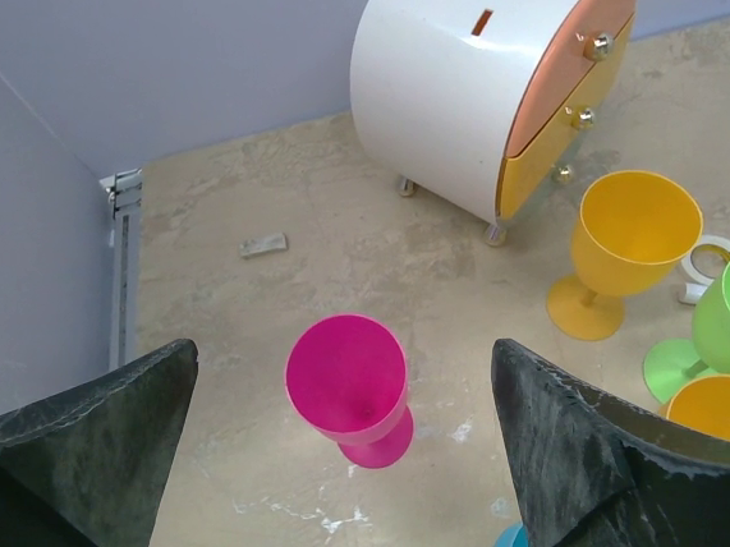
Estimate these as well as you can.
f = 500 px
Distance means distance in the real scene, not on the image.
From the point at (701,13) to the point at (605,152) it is 30.1 cm.
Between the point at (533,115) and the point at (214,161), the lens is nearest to the point at (533,115).
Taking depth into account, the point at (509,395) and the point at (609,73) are 46.0 cm apart.
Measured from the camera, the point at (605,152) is 59.5 cm away.
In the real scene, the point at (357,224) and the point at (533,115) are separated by 26.5 cm, point to point.
